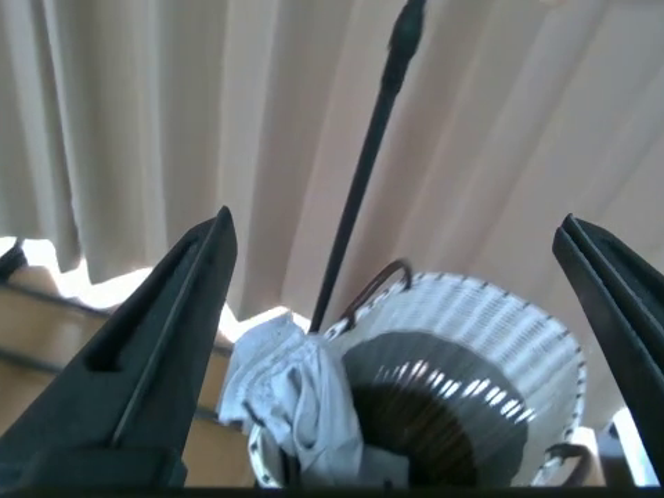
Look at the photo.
**Question:** What's the distance to the spot at pixel (609, 451) from the camera position in centimetres?
**Answer:** Around 105.1 centimeters

**Question:** What's the distance to the spot at pixel (44, 356) from the camera position in centimetres?
**Answer:** Around 93.1 centimeters

**Question:** What's the distance to the spot at pixel (270, 220) from the camera position in centimetres?
**Answer:** Around 97.5 centimeters

**Question:** What's the distance to the spot at pixel (583, 28) from the camera position in centimetres?
**Answer:** Around 63.5 centimeters

**Question:** What's the distance to the spot at pixel (554, 151) from the camera position in centimetres?
**Answer:** Around 76.2 centimeters

**Question:** What's the distance to the spot at pixel (649, 184) from the camera position in centimetres?
**Answer:** Around 77.6 centimeters

**Question:** How far would I have to move to get from the spot at pixel (270, 220) to the spot at pixel (649, 184) in a straight line in centimetres?
**Answer:** Around 73.8 centimeters

